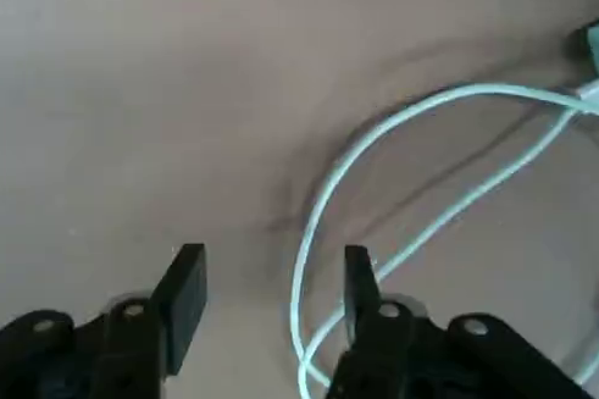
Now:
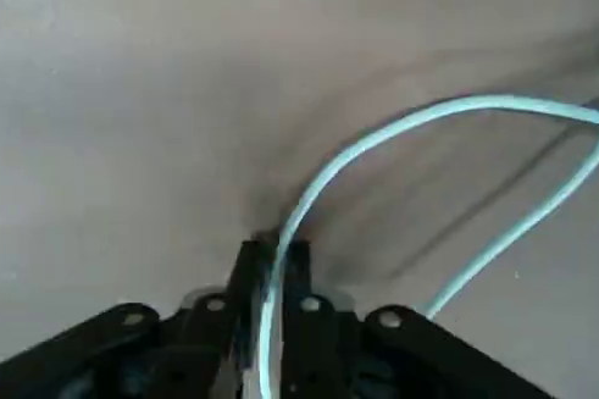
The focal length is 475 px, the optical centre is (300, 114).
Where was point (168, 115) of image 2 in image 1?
[220, 98]
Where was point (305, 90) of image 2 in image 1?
[334, 78]
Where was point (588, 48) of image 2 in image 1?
[551, 46]
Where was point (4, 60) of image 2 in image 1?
[76, 51]
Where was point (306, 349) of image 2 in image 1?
on the gripper
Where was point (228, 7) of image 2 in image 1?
[275, 10]
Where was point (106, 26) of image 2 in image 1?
[170, 23]
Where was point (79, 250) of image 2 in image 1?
[134, 215]
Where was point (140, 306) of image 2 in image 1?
on the gripper
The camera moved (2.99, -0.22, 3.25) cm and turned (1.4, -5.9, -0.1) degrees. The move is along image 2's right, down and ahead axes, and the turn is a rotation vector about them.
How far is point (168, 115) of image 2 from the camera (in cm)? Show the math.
In image 1: (220, 98)
Lens distortion: small
Corrected for the turn = (220, 98) rotated by (-1.4, 5.9, 0.1) degrees = (270, 110)
Parallax in x = 270 - 168 = 102 px
Pixels from centre = 270 - 300 = -30 px
Depth = (focal length · move right - pixels from centre · move ahead) / parallax = (475 · 2.99 - (-30) · 3.25) / 102 = (1420.25 - (-97.5)) / 102 = 1517.75 / 102 = 14.9 cm
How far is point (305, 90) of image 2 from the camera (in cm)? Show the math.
In image 1: (334, 78)
Lens distortion: small
Corrected for the turn = (334, 78) rotated by (-1.4, 5.9, 0.1) degrees = (384, 89)
Parallax in x = 384 - 305 = 79 px
Pixels from centre = 384 - 300 = 84 px
Depth = (focal length · move right - pixels from centre · move ahead) / parallax = (475 · 2.99 - 84 · 3.25) / 79 = (1420.25 - 273) / 79 = 1147.25 / 79 = 14.5 cm
